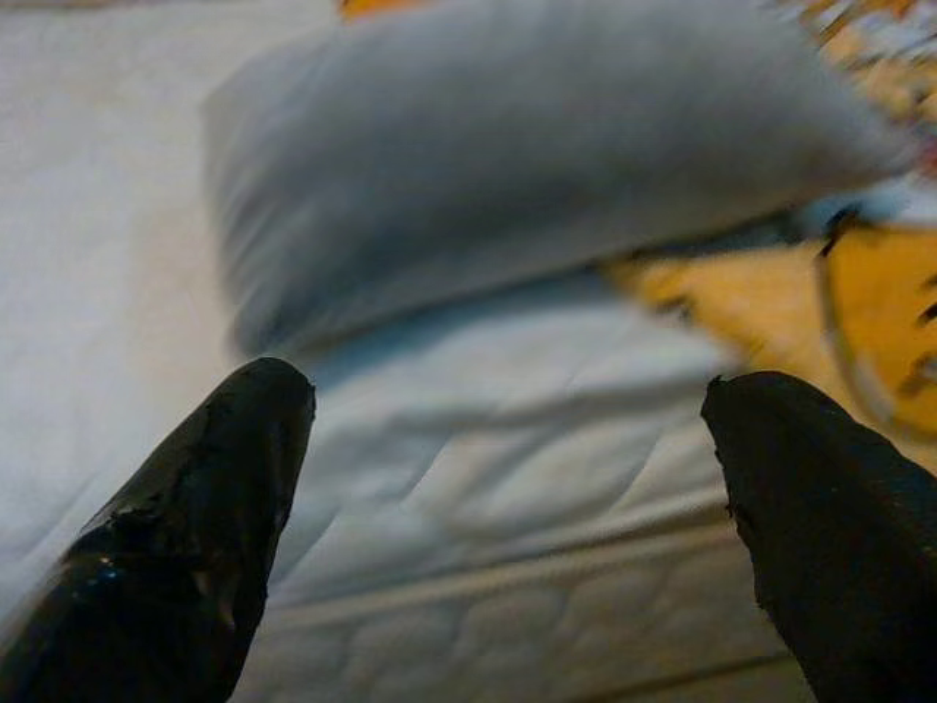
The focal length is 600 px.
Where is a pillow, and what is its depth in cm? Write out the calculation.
Pixel: (444, 153)
Endpoints: (218, 216), (813, 47)
Size in the image = √((813 − 218)² + (216 − 47)²) = 619 px
True size ≈ 33.1 cm
Depth = focal length × true size ÷ size in the image = 600 × 33.1 ÷ 619 = 32.1 cm
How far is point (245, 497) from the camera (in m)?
0.072
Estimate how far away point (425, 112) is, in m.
0.293
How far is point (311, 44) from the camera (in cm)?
32.9
